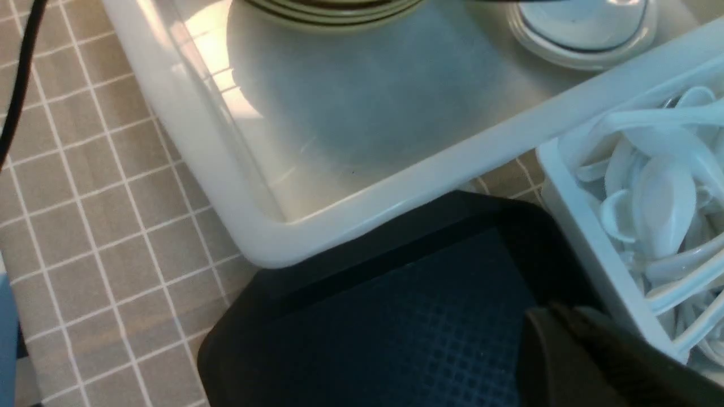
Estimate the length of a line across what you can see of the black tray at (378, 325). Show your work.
True size ≈ 27.8 cm
Edges: (237, 300), (597, 298)
Size in the image = √((597 − 237)² + (300 − 298)²) = 360 px
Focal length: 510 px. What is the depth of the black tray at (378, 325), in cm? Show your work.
Depth = focal length × true size / size in the image = 510 × 27.8 / 360 = 39.4 cm
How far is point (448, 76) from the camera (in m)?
0.467
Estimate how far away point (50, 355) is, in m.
0.383
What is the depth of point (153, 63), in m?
0.299
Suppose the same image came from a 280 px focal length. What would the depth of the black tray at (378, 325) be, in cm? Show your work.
Depth = focal length × true size / size in the image = 280 × 27.8 / 360 = 21.6 cm
